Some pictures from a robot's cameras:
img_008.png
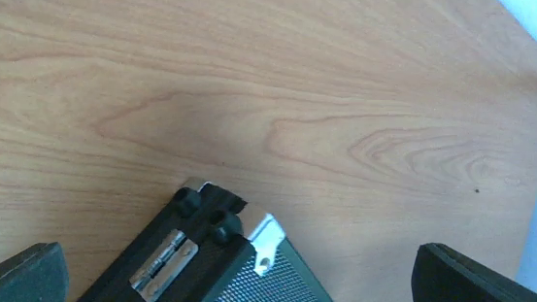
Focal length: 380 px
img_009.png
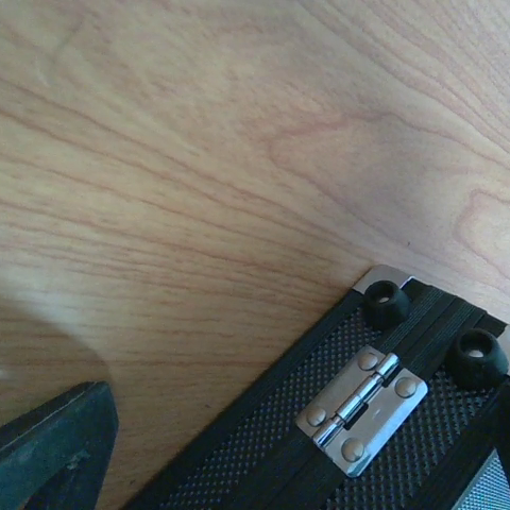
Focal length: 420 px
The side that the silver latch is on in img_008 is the left.
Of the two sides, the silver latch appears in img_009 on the right.
